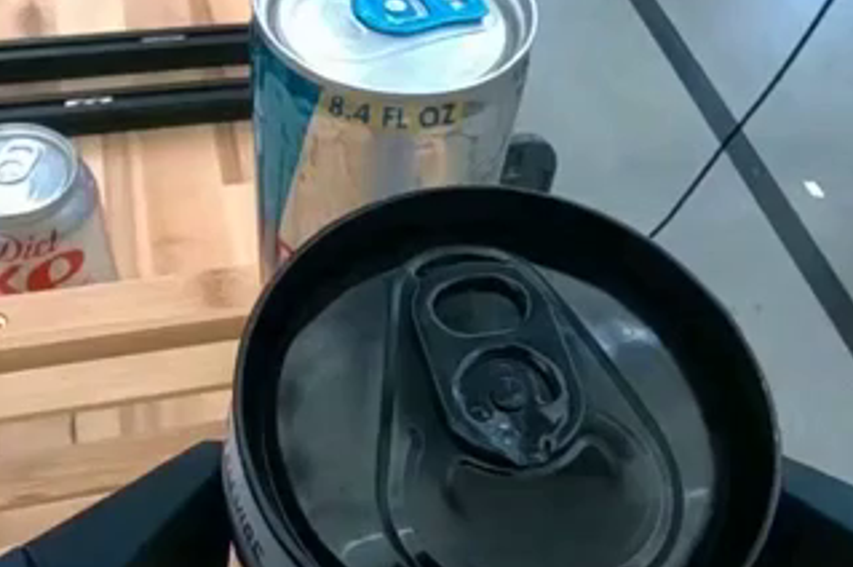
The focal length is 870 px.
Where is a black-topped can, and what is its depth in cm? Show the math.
Position in the image: (501, 447)
Endpoints: (235, 525), (773, 433)
Size in the image = √((773 − 235)² + (525 − 433)²) = 546 px
True size ≈ 5.7 cm
Distance from the camera = focal length × true size / size in the image = 870 × 5.7 / 546 = 9.1 cm
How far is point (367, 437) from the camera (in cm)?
9.2
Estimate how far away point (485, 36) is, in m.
0.16
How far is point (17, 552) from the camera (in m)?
0.07
